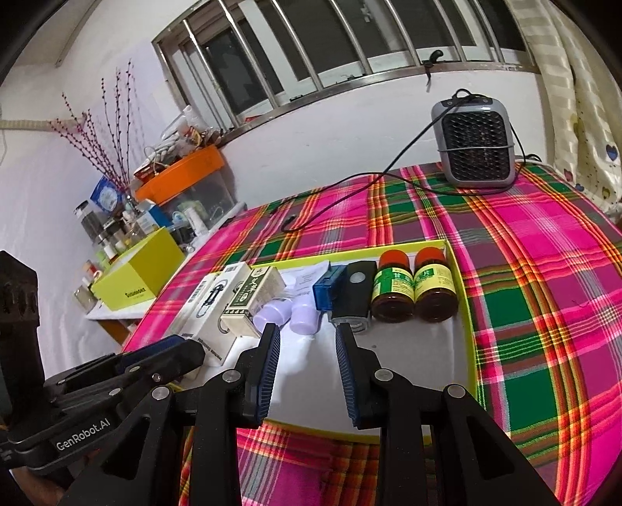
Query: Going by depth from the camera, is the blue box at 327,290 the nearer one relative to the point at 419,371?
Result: no
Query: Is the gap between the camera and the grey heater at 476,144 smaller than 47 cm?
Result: yes
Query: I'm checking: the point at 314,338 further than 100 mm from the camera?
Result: yes
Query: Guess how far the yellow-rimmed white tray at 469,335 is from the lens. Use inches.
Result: 4.4 in
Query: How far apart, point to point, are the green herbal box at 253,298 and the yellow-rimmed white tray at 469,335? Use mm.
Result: 176 mm
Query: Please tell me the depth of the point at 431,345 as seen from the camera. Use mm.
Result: 145 mm
